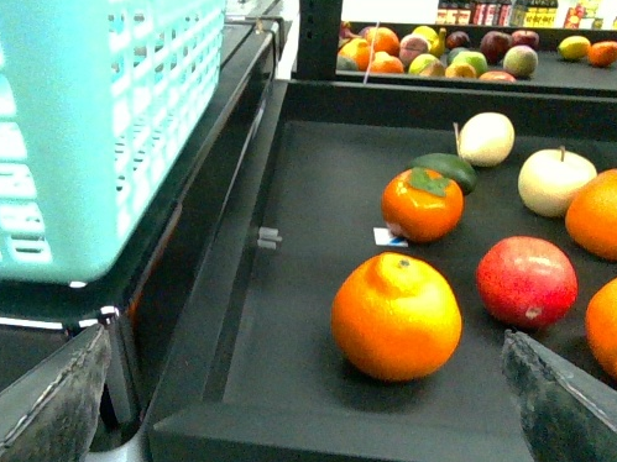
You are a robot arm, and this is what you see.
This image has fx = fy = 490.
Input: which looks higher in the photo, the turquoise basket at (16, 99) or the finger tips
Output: The turquoise basket at (16, 99).
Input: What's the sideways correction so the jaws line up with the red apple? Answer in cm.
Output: 20.6 centimeters right.
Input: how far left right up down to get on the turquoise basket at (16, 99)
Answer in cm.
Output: 8.0 centimeters left; 3.4 centimeters up.
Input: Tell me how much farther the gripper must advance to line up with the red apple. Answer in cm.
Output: 24.7 centimeters.
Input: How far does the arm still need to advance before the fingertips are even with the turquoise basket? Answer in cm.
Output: 6.7 centimeters.
